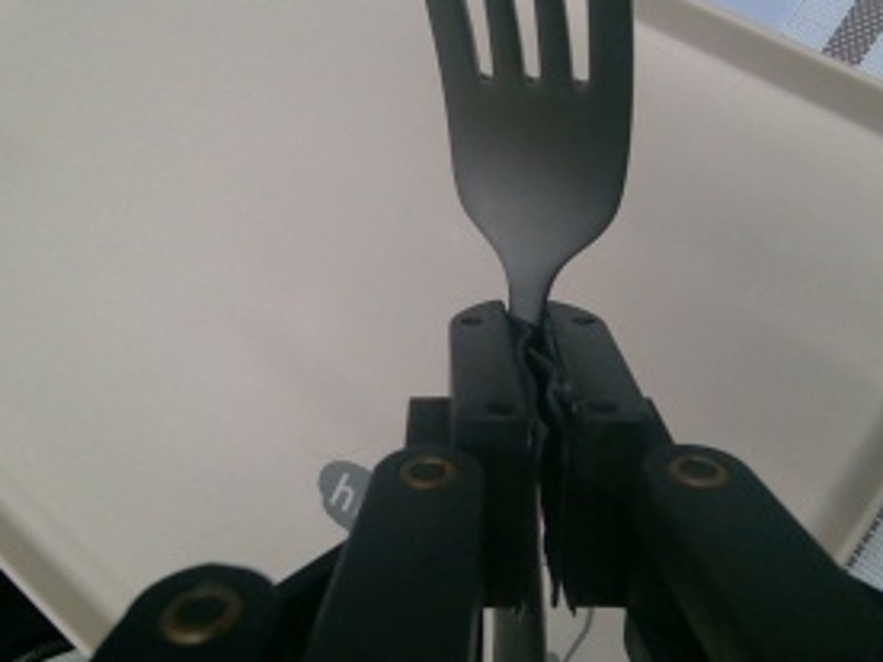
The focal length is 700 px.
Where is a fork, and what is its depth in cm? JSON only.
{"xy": [535, 126], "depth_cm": 10.2}
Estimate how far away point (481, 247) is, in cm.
21.9
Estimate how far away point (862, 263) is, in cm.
19.4
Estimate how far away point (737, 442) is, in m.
0.192
